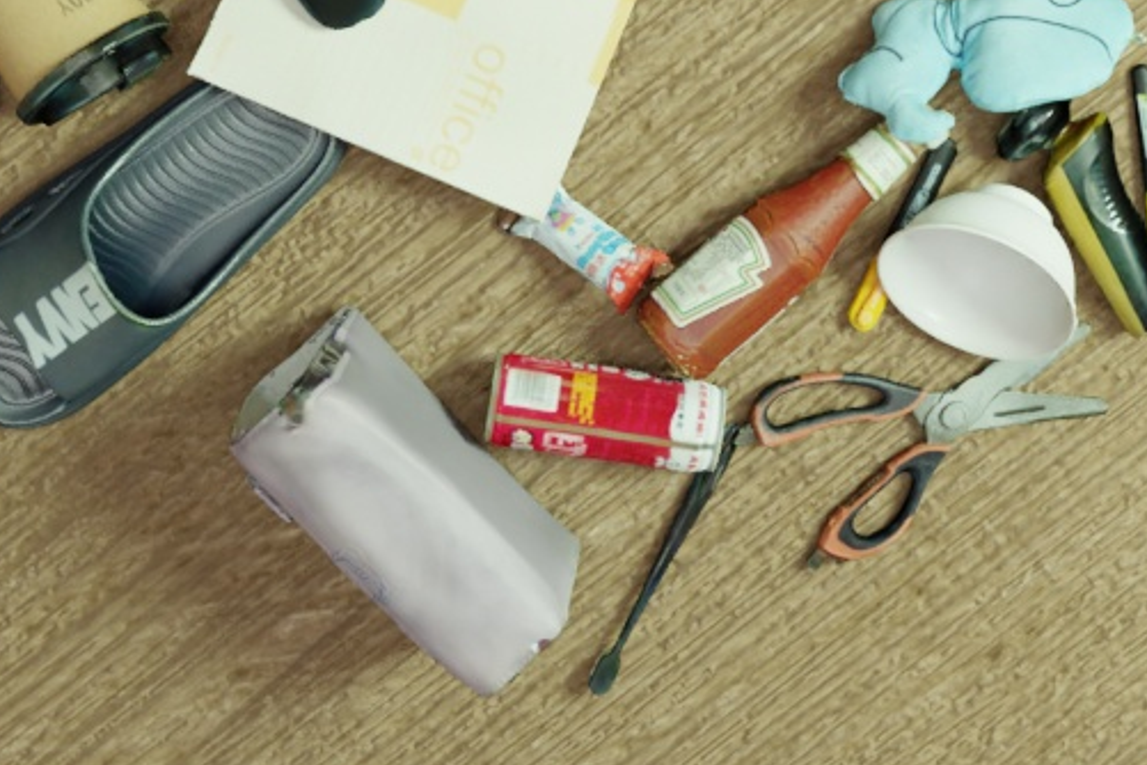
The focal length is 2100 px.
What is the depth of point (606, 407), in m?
1.175
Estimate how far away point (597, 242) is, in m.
1.175
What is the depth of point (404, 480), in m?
1.103
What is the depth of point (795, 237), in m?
1.165
